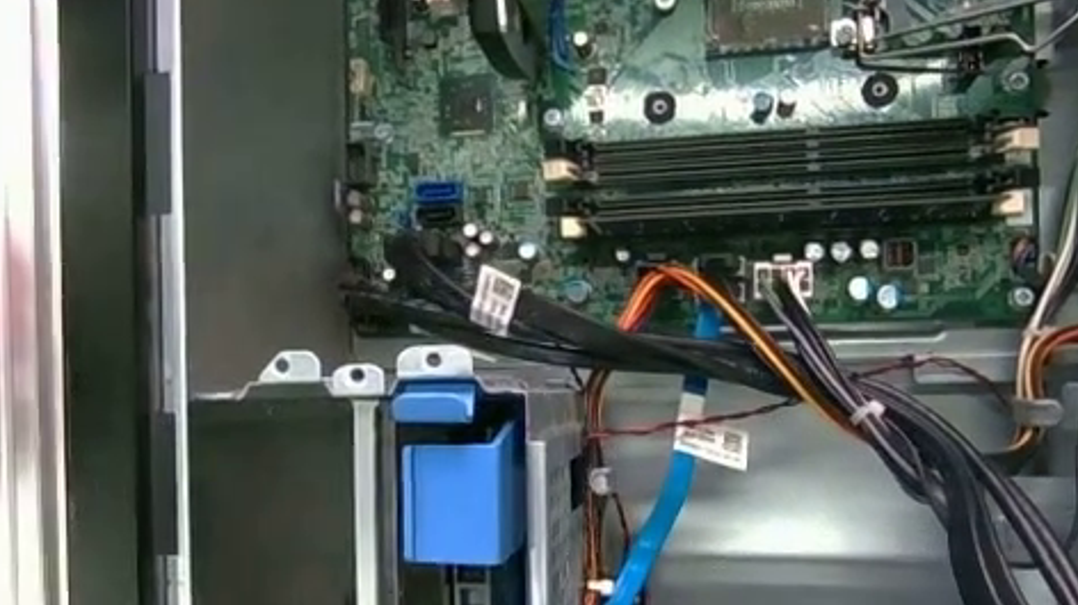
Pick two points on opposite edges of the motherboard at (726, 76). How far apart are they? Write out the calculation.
True size ~ 24.5 cm
Endpoints: (350, 76), (1042, 76)
Apparent size = 1042 - 350 = 692 px
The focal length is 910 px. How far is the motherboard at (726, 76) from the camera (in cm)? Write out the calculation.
Distance from the camera = focal length * true size / apparent size = 910 * 24.5 / 692 = 32.2 cm
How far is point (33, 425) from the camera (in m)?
0.409
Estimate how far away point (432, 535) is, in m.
0.200
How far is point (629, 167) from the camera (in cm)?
32.3
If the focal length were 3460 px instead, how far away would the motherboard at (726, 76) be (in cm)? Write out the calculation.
Distance from the camera = focal length * true size / apparent size = 3460 * 24.5 / 692 = 122.5 cm
